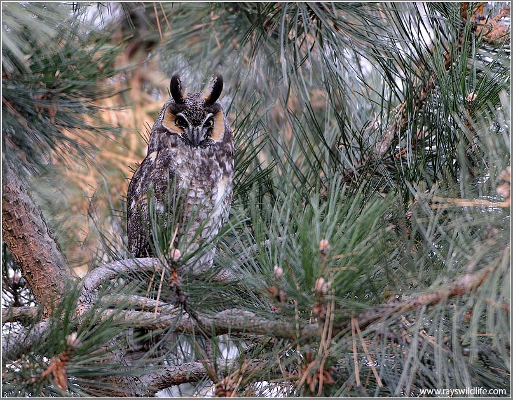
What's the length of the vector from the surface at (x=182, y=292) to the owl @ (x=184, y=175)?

36.3cm

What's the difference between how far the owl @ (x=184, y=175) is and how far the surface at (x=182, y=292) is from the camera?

34.0cm

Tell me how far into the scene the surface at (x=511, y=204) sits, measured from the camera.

71.5cm

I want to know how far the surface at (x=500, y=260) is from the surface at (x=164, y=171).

54.4cm

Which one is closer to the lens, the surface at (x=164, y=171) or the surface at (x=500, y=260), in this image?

the surface at (x=500, y=260)

